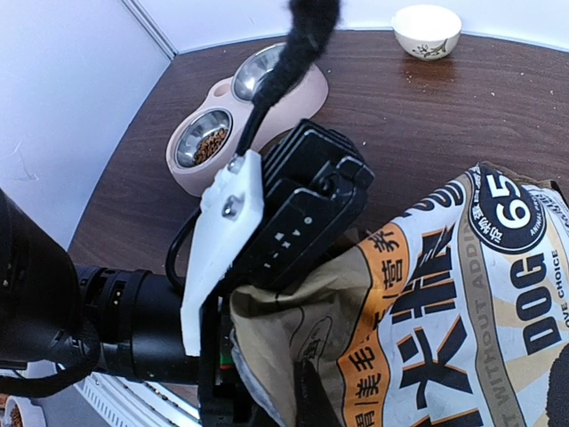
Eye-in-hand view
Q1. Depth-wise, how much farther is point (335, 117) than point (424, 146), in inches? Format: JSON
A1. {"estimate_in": 2.8}

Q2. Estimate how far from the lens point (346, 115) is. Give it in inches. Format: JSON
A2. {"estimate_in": 17.2}

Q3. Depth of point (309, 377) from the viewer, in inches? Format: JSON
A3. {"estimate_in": 3.1}

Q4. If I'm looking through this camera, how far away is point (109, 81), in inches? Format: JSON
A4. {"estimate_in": 25.0}

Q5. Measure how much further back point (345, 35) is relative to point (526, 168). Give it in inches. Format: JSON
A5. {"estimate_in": 8.8}

